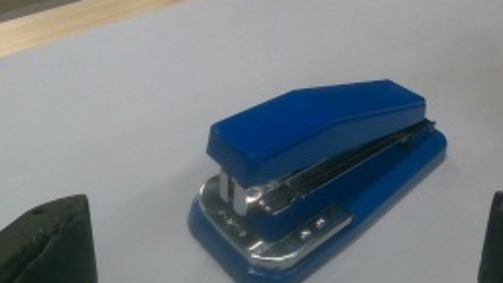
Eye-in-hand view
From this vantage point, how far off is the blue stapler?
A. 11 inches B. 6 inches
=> B.
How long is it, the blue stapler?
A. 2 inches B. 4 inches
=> B.
